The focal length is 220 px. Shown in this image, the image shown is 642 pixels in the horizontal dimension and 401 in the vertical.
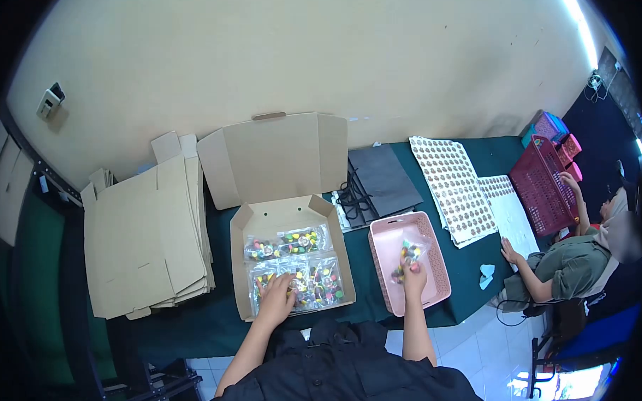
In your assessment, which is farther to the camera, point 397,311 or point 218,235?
point 218,235

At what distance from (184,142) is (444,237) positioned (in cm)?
95.7

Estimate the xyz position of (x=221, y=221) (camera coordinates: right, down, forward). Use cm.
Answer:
(-35.4, 7.3, 71.5)

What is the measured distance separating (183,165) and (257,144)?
0.248m

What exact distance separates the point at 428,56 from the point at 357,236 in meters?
0.738

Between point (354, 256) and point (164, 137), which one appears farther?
point (354, 256)

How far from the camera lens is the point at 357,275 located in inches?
26.53

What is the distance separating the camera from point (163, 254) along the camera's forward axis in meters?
0.398

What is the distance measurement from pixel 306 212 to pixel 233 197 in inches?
10.47

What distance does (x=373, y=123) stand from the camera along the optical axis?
2.644ft

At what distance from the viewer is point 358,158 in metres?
0.836

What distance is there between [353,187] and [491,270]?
688mm

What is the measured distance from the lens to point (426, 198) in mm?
788

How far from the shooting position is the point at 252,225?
0.738m

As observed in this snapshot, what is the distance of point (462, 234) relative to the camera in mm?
727

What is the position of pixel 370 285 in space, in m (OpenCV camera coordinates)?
(0.162, 0.280, 0.662)

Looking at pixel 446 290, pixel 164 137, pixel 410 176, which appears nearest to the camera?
pixel 164 137

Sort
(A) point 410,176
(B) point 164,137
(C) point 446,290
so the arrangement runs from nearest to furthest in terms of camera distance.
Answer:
(B) point 164,137
(C) point 446,290
(A) point 410,176

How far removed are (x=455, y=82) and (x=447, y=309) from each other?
870 millimetres

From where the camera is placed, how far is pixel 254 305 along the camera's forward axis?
579mm

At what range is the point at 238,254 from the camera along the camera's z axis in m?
0.626

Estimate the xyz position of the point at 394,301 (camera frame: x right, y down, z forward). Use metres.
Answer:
(0.244, 0.333, 0.631)
